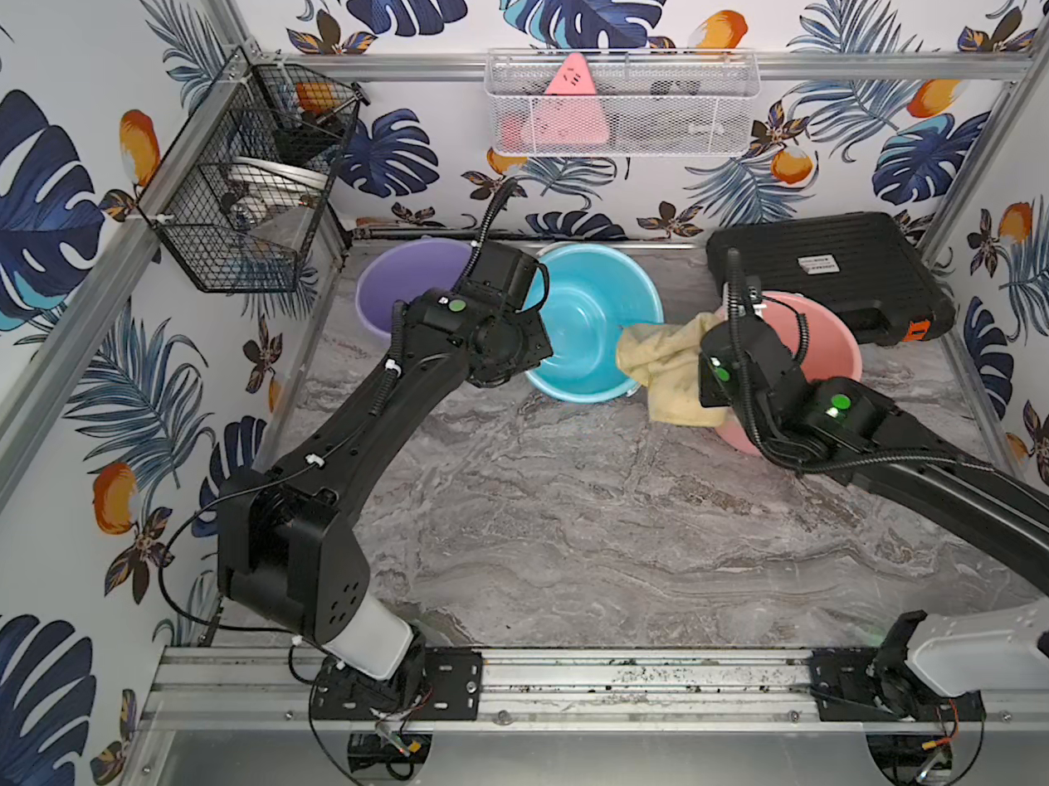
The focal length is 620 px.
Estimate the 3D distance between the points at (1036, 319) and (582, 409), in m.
0.722
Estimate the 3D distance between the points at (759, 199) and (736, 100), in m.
0.352
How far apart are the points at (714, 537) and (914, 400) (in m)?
0.422
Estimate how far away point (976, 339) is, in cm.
111.8
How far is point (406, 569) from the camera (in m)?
0.853
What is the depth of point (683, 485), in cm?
92.7
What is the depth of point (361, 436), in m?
0.476
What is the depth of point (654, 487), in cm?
92.6
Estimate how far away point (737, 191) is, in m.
1.171
